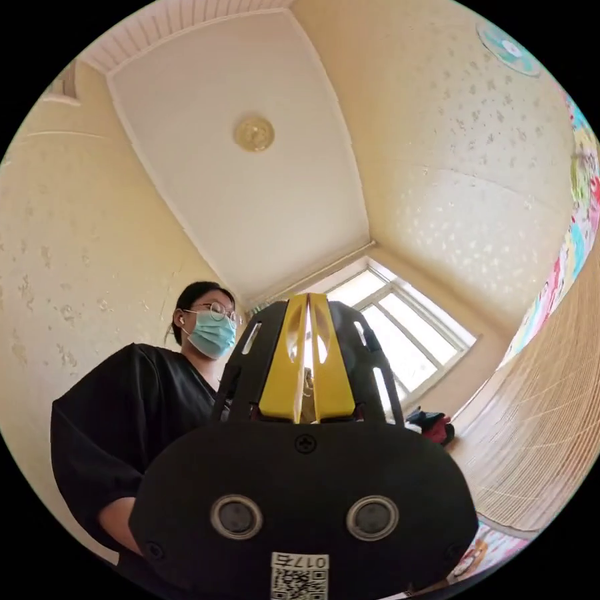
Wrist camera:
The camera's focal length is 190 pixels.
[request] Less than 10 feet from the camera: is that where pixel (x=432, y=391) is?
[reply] yes
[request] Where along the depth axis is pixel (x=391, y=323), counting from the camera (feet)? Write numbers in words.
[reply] seven feet
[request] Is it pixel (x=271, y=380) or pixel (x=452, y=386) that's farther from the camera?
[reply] pixel (x=452, y=386)
